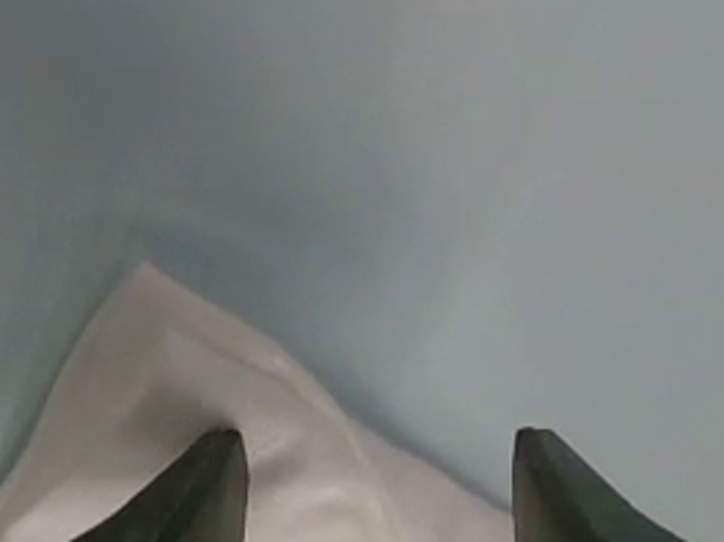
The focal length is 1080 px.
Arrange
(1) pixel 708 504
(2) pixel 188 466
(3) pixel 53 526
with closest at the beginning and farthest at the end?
(2) pixel 188 466 → (3) pixel 53 526 → (1) pixel 708 504

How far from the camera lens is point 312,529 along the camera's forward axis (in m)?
0.18

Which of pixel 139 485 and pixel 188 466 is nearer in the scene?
pixel 188 466

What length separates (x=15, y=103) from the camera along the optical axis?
0.437ft

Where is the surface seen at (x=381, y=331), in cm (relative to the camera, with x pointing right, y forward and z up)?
(0.3, 17.2, -1.0)

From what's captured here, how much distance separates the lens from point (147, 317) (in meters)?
0.15

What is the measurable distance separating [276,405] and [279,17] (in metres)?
0.06

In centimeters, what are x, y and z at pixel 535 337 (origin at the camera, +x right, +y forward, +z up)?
(3.0, 18.8, -1.2)

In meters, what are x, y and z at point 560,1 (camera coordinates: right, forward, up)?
(0.030, 0.164, 0.041)

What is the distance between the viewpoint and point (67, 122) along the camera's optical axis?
137 millimetres

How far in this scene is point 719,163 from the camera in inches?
7.59

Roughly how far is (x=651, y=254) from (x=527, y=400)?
3.5 cm

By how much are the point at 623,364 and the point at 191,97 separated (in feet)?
0.33

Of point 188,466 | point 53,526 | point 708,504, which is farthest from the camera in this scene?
point 708,504

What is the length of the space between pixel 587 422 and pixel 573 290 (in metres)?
0.03

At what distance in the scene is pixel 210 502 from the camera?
0.400 ft

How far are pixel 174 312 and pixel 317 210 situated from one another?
25mm

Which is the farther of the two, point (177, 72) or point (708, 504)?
point (708, 504)

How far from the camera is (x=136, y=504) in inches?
4.46

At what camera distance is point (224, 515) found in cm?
13.2

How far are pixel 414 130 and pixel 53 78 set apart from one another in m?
0.05

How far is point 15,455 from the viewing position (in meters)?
0.15
